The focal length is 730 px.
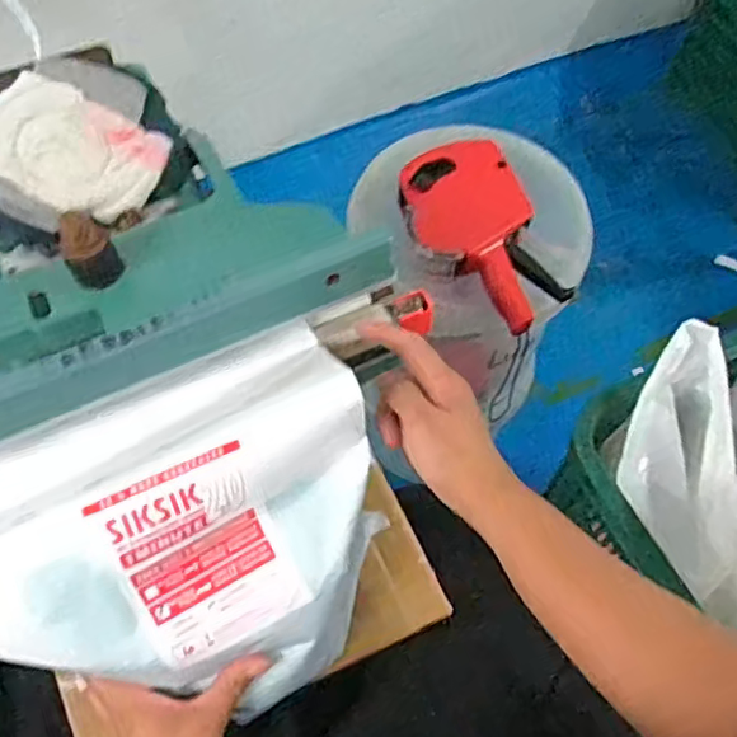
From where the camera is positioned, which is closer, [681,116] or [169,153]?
[169,153]

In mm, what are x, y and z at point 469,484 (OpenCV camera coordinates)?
(62, 71, 451)

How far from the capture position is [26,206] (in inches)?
19.82

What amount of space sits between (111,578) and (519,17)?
1387 mm

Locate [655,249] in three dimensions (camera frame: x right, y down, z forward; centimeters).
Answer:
(61.1, -25.3, 156.5)

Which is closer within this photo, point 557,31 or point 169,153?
point 169,153

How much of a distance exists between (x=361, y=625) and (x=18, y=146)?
42.6cm

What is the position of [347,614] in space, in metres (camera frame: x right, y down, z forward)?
(-0.016, 0.184, 0.549)

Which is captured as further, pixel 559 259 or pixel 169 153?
pixel 559 259

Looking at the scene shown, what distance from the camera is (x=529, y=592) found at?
0.44 m

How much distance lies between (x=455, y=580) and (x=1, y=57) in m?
1.21

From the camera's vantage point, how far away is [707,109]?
1451 mm

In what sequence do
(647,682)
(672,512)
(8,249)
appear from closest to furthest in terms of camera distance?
(647,682)
(8,249)
(672,512)

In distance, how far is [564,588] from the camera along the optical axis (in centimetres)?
42.7

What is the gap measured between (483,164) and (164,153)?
0.35 meters

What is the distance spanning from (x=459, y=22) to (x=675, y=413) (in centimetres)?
110.9

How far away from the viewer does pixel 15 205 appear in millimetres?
502

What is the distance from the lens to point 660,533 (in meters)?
0.59

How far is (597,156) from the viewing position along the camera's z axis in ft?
5.20

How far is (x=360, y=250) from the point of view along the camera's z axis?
48.4 centimetres

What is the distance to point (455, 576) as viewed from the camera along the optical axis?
58.0cm

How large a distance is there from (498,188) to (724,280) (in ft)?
2.99

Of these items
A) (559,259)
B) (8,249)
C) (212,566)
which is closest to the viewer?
(212,566)
